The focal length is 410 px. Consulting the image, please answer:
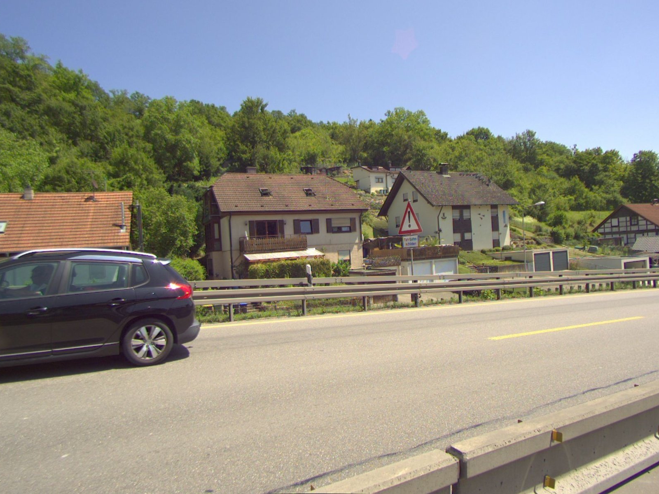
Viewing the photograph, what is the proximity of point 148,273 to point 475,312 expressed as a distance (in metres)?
8.05

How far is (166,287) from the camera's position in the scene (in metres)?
6.28

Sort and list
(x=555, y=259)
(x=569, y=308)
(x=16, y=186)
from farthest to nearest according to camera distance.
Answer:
(x=555, y=259), (x=16, y=186), (x=569, y=308)

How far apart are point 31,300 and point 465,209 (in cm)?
5081

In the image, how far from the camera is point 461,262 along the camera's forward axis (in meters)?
42.9

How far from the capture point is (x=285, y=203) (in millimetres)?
33609

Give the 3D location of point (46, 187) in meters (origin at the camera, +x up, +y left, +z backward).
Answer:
(5.17, 25.85, -36.51)

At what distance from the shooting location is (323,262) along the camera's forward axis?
3055cm

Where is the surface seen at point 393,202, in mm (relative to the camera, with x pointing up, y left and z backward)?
(5865, -8755, -55771)

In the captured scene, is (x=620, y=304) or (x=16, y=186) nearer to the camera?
(x=620, y=304)

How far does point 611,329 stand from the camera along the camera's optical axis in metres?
8.13

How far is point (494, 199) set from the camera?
5182cm

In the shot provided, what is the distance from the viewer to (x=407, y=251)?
37.4m

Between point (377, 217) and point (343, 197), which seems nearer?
point (343, 197)

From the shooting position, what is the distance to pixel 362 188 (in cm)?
7858

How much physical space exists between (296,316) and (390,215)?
48376 millimetres

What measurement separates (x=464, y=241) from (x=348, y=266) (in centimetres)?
2123

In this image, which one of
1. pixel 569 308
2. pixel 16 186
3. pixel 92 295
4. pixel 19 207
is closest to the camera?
pixel 92 295

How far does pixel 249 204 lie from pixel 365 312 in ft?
77.5

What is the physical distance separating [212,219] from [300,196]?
304 inches

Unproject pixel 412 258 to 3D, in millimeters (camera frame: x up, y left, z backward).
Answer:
(-1043, -7726, -37810)

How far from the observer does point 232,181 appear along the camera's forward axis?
34566 mm

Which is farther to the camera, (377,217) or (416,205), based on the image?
(377,217)
